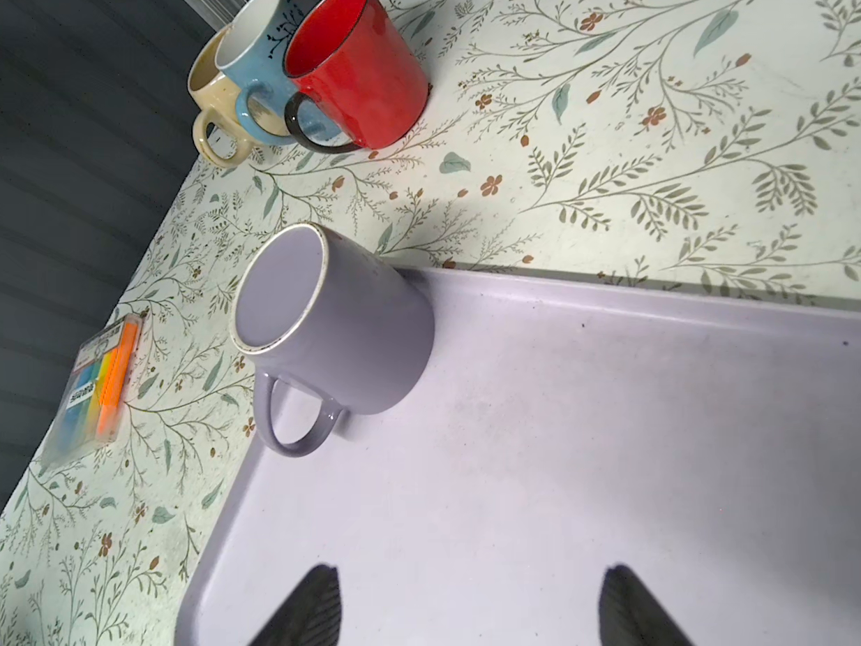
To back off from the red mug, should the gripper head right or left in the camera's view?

Right.

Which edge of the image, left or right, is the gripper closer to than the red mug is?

Right.

